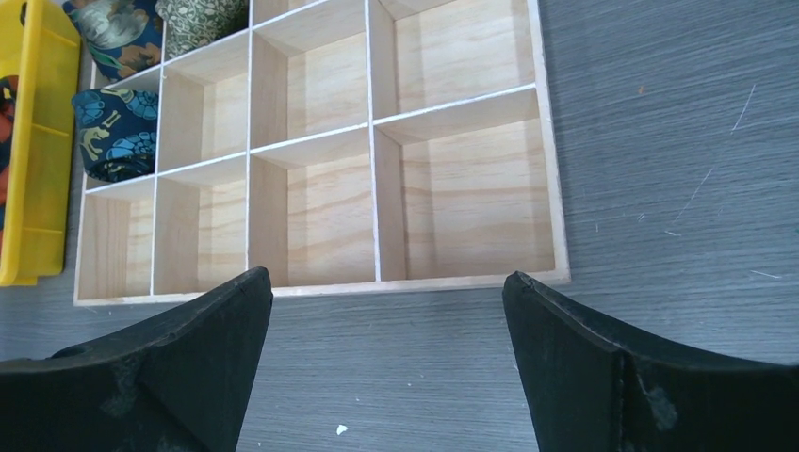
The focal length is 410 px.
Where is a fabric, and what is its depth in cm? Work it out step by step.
Position in the image: (115, 112)
Edges: (114, 88), (114, 181)
Size in the image = 181 - 88 = 93 px
True size: about 8.5 cm
Distance = focal length * true size / size in the image = 410 * 8.5 / 93 = 37.5 cm
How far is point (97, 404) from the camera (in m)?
0.062
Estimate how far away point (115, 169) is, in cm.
37.3
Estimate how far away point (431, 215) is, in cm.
29.8
